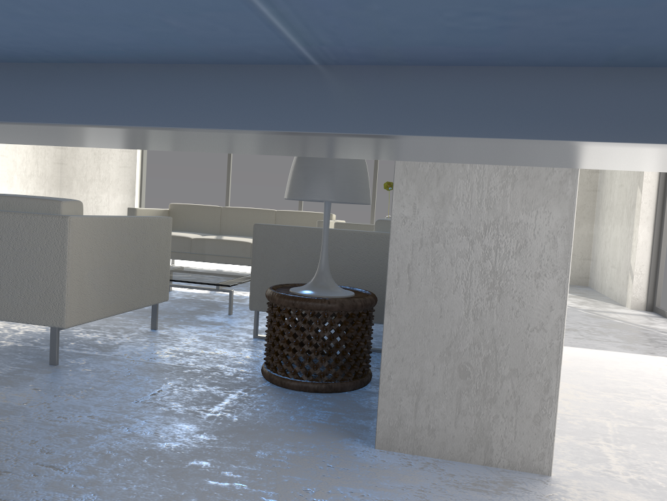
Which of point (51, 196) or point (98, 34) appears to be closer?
point (98, 34)

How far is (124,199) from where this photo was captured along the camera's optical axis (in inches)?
312

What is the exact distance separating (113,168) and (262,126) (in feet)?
27.1

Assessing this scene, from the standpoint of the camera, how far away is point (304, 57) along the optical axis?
0.29 m

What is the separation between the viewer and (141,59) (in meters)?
0.32

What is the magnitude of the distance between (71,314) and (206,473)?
1.12 meters

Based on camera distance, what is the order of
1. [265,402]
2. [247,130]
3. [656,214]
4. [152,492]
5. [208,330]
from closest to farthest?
1. [247,130]
2. [152,492]
3. [265,402]
4. [208,330]
5. [656,214]

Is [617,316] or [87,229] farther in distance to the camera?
[617,316]

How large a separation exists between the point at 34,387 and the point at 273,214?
3.70 metres

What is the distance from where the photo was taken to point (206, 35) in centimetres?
27

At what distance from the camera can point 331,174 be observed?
215 cm

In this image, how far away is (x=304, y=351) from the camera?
2153 millimetres

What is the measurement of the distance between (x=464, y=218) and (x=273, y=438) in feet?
2.77

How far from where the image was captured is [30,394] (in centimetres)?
194

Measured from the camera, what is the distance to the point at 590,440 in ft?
6.05

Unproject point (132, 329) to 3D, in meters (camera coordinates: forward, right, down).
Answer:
(3.01, -1.05, 0.41)

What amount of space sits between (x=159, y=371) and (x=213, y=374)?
21cm

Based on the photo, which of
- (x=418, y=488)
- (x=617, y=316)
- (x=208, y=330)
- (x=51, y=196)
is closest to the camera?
(x=418, y=488)

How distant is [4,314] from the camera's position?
90.6 inches

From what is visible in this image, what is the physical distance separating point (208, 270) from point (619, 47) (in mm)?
4104

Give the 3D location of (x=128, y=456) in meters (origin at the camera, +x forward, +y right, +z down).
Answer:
(1.52, -0.54, 0.54)

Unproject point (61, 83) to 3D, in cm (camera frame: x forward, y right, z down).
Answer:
(34, -16, -10)

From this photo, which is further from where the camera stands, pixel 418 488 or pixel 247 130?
pixel 418 488
